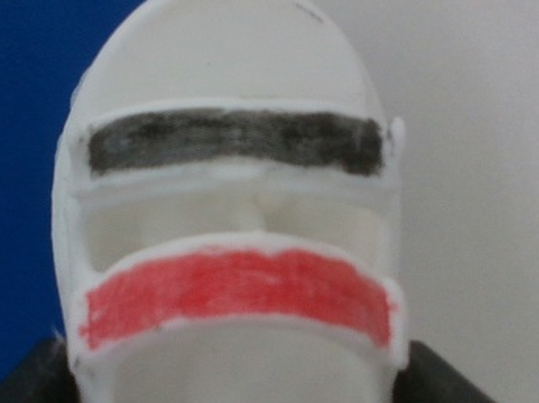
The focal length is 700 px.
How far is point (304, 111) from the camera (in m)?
0.093
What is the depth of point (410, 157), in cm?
17.6
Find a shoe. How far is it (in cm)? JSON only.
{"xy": [226, 235], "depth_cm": 8.8}
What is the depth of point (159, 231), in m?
0.092
